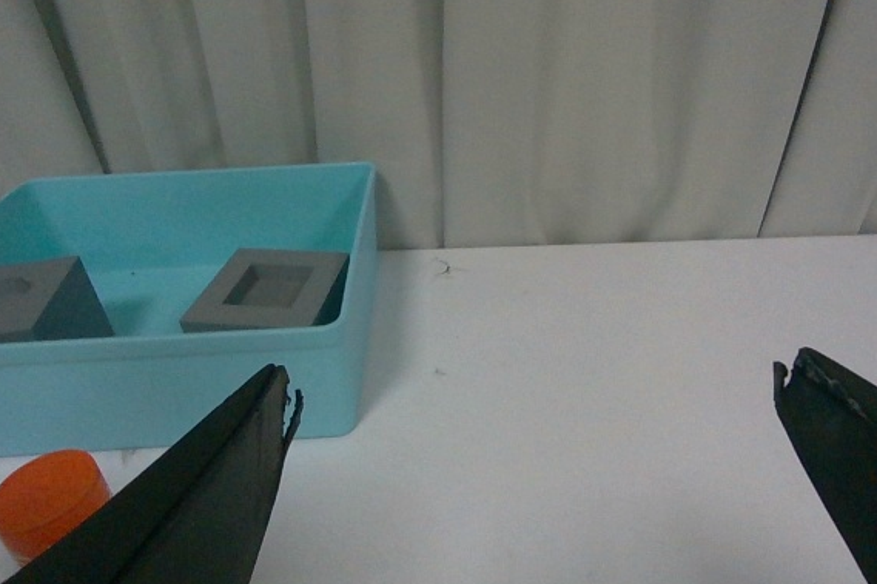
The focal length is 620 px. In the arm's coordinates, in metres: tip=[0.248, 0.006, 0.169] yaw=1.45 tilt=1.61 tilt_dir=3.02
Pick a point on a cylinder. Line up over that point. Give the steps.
Cylinder: at (47, 500)
Where the gripper would land: below the image
Offset right in the image ~ -0.213 m
Offset up in the image ~ 0.118 m
Image right, in the arm's axes = (cos(yaw), sin(yaw)) = (cos(1.45), sin(1.45)) = (0.121, 0.993)
Image up, in the arm's axes = (-sin(yaw), cos(yaw)) = (-0.993, 0.121)
Move = offset right * image right + offset up * image up = -0.213 * (0.121, 0.993) + 0.118 * (-0.993, 0.121) = (-0.143, -0.197) m
Goal = tip + move = (0.248, 0.006) + (-0.143, -0.197) = (0.105, -0.191) m
Length of the move = sqrt((-0.143)**2 + (-0.197)**2) = 0.243 m
Lined up already (within 0.02 m)? 0.243 >= 0.02, so no
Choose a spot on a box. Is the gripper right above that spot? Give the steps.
Box: at (167, 389)
Where the gripper would land: below the image
Offset right in the image ~ -0.199 m
Offset up in the image ~ 0.212 m
Image right, in the arm's axes = (cos(yaw), sin(yaw)) = (cos(1.45), sin(1.45)) = (0.121, 0.993)
Image up, in the arm's axes = (-sin(yaw), cos(yaw)) = (-0.993, 0.121)
Move = offset right * image right + offset up * image up = -0.199 * (0.121, 0.993) + 0.212 * (-0.993, 0.121) = (-0.235, -0.172) m
Goal = tip + move = (0.248, 0.006) + (-0.235, -0.172) = (0.013, -0.166) m
Length of the move = sqrt((-0.235)**2 + (-0.172)**2) = 0.291 m
Lined up (within 0.02 m)? 0.291 >= 0.02, so no
